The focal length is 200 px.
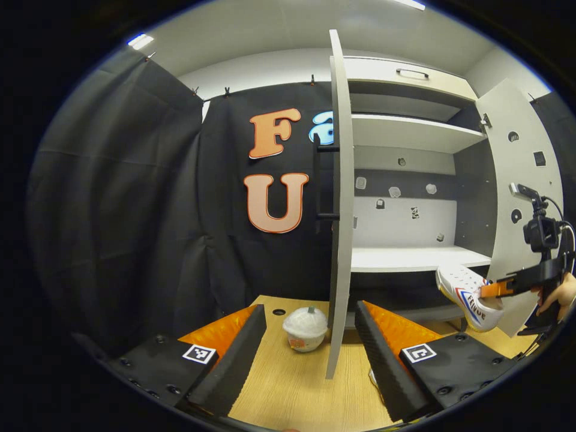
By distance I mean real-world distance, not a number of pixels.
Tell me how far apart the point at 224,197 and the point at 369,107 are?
964mm

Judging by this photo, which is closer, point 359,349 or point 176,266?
point 359,349

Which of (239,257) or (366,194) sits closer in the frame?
(366,194)

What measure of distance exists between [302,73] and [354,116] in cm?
101.3

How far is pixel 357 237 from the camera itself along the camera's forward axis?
2.632 ft

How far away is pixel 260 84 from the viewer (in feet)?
3.742

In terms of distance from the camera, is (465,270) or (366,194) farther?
(366,194)

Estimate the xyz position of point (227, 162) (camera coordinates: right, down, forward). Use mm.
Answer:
(-385, -371, 1113)

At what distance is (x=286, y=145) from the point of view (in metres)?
1.009

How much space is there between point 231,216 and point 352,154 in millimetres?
980

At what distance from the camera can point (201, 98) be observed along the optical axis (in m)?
1.231

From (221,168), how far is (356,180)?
0.801m

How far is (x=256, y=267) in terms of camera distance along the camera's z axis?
1071 mm

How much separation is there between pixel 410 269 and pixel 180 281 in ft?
3.344

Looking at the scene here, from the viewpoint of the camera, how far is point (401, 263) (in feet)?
1.600

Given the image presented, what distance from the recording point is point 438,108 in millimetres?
513

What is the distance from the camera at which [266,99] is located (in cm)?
106.8

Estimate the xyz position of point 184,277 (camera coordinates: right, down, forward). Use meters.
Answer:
(-0.557, 0.359, 0.863)

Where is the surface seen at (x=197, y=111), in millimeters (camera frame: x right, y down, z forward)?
(-697, -870, 1109)

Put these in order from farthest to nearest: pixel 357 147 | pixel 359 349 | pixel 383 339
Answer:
pixel 357 147 → pixel 359 349 → pixel 383 339

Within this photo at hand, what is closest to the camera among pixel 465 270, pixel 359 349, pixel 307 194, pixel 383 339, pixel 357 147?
pixel 383 339

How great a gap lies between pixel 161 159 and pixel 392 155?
45.53 inches

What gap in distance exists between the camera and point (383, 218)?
30.21 inches
